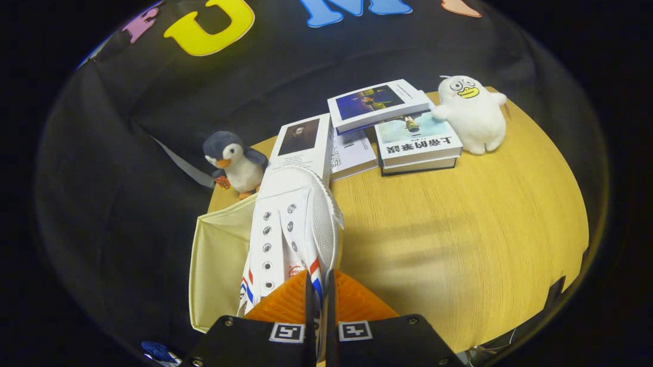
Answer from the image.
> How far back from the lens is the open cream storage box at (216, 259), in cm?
Approx. 31.1 centimeters
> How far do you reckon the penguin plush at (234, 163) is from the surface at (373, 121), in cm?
Approx. 35.3 centimeters
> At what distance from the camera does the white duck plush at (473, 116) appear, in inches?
Approx. 11.4 inches
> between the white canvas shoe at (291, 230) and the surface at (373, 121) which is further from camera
The surface at (373, 121)
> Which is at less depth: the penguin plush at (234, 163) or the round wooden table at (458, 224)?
The round wooden table
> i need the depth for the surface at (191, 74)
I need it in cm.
Approx. 48.6 centimeters
